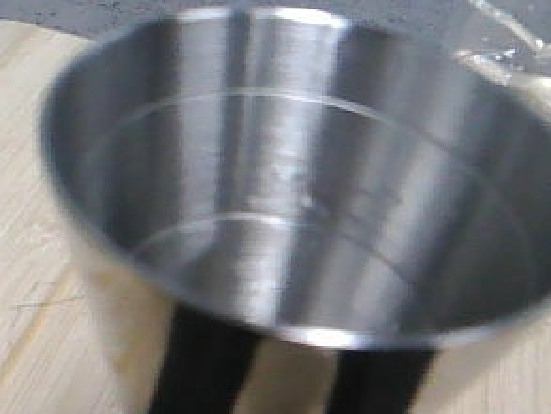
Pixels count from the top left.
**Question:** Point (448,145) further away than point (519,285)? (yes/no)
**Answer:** Yes

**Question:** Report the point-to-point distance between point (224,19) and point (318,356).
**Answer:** Point (224,19) and point (318,356) are 0.047 m apart.

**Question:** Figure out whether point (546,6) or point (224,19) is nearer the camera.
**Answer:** Between point (224,19) and point (546,6), the one that comes first in depth is point (224,19).

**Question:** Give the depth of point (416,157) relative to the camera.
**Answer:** The range from the camera to point (416,157) is 0.100 m.

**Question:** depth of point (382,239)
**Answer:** Point (382,239) appears at a camera distance of 0.101 m.

